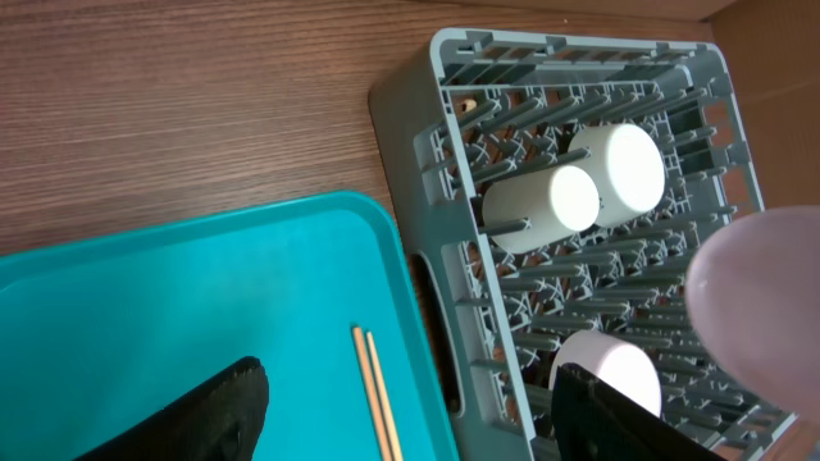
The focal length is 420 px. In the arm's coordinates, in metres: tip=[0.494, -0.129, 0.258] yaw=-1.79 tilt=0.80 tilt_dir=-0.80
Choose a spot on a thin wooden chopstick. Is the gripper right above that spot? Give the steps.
Thin wooden chopstick: pixel (372, 341)
Spot straight below the gripper: (244, 329)
Offset right in the image ≈ 0.104 m
Offset up in the image ≈ -0.011 m
Image right, in the arm's axes = (cos(yaw), sin(yaw)) = (cos(-1.79), sin(-1.79)) = (-0.217, -0.976)
Image up, in the arm's axes = (-sin(yaw), cos(yaw)) = (0.976, -0.217)
Move = offset right × image right + offset up × image up = 0.104 × (-0.217, -0.976) + (-0.011) × (0.976, -0.217) = (-0.033, -0.099) m
Target = tip + move = (0.494, -0.129) + (-0.033, -0.099) = (0.461, -0.228) m
Length of the move = √((-0.033)² + (-0.099)²) = 0.104 m
Lined up (within 0.02 m)? 0.104 ≥ 0.02, so no
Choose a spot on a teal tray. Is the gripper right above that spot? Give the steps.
Teal tray: pixel (137, 307)
Spot straight below the gripper: (244, 329)
Offset right in the image ≈ -0.071 m
Offset up in the image ≈ 0.015 m
Image right, in the arm's axes = (cos(yaw), sin(yaw)) = (cos(-1.79), sin(-1.79)) = (-0.217, -0.976)
Image up, in the arm's axes = (-sin(yaw), cos(yaw)) = (0.976, -0.217)
Move = offset right × image right + offset up × image up = -0.071 × (-0.217, -0.976) + 0.015 × (0.976, -0.217) = (0.030, 0.066) m
Target = tip + move = (0.494, -0.129) + (0.030, 0.066) = (0.524, -0.063) m
Length of the move = √(0.030² + 0.066²) = 0.072 m
Lined up (within 0.02 m)? 0.072 ≥ 0.02, so no
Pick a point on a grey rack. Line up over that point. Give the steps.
Grey rack: pixel (482, 106)
Spot straight below the gripper: (244, 329)
Offset right in the image ≈ 0.166 m
Offset up in the image ≈ 0.188 m
Image right, in the arm's axes = (cos(yaw), sin(yaw)) = (cos(-1.79), sin(-1.79)) = (-0.217, -0.976)
Image up, in the arm's axes = (-sin(yaw), cos(yaw)) = (0.976, -0.217)
Move = offset right × image right + offset up × image up = 0.166 × (-0.217, -0.976) + 0.188 × (0.976, -0.217) = (0.147, -0.203) m
Target = tip + move = (0.494, -0.129) + (0.147, -0.203) = (0.641, -0.332) m
Length of the move = √(0.147² + (-0.203)²) = 0.251 m
Lined up already (within 0.02 m)? 0.251 ≥ 0.02, so no
